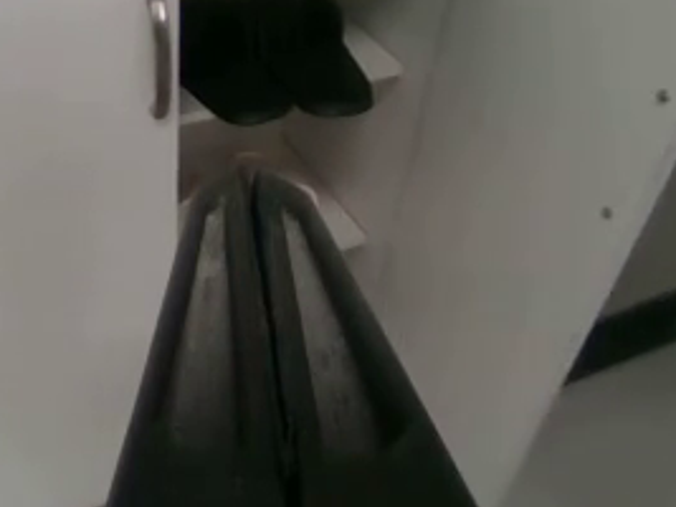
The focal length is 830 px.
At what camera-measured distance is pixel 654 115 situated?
593 millimetres

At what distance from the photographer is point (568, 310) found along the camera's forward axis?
71.8 cm

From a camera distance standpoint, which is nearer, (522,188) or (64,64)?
(64,64)

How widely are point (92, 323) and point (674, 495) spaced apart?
91.7 cm

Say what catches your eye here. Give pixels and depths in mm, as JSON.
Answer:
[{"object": "black slippers", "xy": [277, 51], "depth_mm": 755}]

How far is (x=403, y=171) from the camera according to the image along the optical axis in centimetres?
85.8

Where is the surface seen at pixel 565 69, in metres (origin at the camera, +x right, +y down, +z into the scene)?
(0.163, -0.135, 0.643)

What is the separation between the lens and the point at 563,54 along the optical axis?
0.640 m

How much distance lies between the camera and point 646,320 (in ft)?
4.378

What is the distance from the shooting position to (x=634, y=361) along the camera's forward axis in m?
1.409

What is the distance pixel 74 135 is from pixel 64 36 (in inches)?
3.02

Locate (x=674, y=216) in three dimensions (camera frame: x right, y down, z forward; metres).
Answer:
(0.415, -0.048, 1.132)

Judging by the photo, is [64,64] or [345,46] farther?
[345,46]

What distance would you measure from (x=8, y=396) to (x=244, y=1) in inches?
17.09

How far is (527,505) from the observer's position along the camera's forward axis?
1.190 m

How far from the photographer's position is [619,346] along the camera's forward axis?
4.436 ft

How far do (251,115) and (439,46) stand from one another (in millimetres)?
182

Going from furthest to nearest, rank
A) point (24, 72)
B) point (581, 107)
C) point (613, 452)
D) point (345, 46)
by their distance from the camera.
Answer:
point (613, 452) > point (345, 46) > point (581, 107) > point (24, 72)
